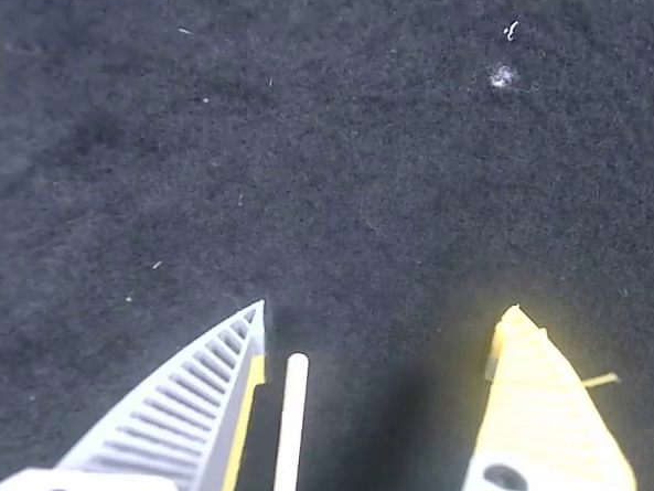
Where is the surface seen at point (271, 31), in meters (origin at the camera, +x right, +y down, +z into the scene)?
(-0.017, -0.065, 0.152)

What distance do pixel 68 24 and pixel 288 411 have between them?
124 millimetres

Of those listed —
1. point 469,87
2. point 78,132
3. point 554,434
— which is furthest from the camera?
point 469,87

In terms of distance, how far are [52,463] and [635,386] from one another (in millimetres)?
191

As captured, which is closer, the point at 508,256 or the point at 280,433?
the point at 280,433

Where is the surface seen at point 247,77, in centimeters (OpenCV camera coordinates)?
(-2.4, -5.0, 15.0)

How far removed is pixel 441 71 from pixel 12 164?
131 millimetres

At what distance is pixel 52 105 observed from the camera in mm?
135

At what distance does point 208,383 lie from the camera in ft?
0.32

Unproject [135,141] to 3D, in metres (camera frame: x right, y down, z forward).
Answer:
(-0.053, -0.029, 0.140)

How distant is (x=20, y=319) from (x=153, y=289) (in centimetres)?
3.3

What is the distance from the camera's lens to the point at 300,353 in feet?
0.49

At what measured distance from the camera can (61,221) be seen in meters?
0.13

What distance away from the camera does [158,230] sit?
141 millimetres

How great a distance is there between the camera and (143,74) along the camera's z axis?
142 millimetres

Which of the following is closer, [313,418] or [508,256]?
[313,418]

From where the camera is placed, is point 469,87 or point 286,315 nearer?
point 286,315

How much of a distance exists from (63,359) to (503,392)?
0.11 m

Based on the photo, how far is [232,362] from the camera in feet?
0.35

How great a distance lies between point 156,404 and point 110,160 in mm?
76

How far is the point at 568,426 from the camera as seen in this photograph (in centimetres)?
8.7

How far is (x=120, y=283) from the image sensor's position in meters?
0.14

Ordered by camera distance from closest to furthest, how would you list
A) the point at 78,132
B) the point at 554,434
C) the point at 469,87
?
the point at 554,434 → the point at 78,132 → the point at 469,87
